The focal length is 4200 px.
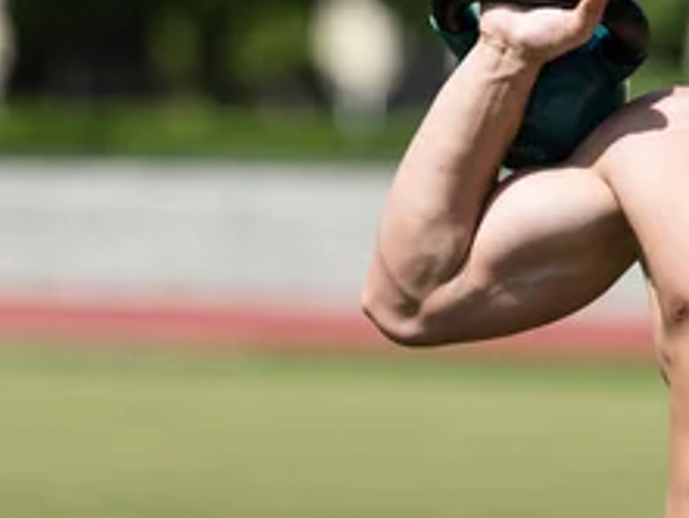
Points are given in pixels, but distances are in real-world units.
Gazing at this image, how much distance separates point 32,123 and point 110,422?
2134cm

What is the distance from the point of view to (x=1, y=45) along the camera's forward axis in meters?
64.0

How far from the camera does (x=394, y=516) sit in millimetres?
18630

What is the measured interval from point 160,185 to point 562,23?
99.1ft

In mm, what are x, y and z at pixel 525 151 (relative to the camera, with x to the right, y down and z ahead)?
(219, -130, 5093)

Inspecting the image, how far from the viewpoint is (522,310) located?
5044 millimetres

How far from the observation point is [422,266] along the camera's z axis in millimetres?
5020

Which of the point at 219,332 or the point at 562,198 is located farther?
the point at 219,332

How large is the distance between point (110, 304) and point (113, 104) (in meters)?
30.9

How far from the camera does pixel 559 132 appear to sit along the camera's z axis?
5081 millimetres

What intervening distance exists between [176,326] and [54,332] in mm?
933

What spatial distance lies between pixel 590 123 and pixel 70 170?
3148cm

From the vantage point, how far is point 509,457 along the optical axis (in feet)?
71.6

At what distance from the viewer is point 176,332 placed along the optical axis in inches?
1248

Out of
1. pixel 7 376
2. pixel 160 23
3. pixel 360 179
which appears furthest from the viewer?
pixel 160 23

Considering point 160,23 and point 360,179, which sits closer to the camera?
point 360,179

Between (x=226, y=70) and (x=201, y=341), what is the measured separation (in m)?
41.5

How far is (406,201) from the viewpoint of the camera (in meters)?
5.02

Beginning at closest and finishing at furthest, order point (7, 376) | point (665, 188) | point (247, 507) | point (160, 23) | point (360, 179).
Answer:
point (665, 188)
point (247, 507)
point (7, 376)
point (360, 179)
point (160, 23)

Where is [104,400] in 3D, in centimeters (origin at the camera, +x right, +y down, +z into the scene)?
(-149, 88, 2601)

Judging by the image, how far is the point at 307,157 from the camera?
144ft

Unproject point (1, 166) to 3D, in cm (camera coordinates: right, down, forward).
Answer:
(-299, -80, 3662)
